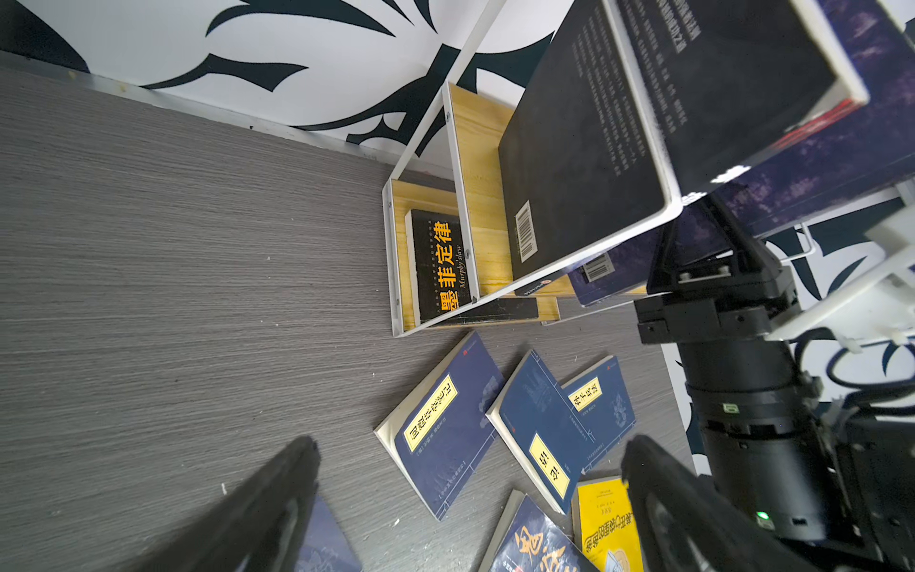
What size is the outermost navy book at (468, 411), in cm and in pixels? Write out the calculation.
Real span ~ 18.8 cm
Edges: (406, 476), (502, 376)
Apparent span = sqrt((502 - 406)**2 + (476 - 376)**2) = 139 px
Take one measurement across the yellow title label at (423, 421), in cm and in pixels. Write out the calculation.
Real span ~ 9.0 cm
Edges: (407, 443), (453, 383)
Apparent span = sqrt((453 - 407)**2 + (443 - 383)**2) = 76 px
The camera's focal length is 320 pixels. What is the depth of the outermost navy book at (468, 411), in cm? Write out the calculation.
Distance from the camera = focal length * real span / apparent span = 320 * 18.8 / 139 = 43.3 cm
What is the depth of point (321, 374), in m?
0.364
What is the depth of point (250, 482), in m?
0.072
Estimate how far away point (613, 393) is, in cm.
62.1
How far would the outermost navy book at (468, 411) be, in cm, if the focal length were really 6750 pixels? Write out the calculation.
Distance from the camera = focal length * real span / apparent span = 6750 * 18.8 / 139 = 912.9 cm
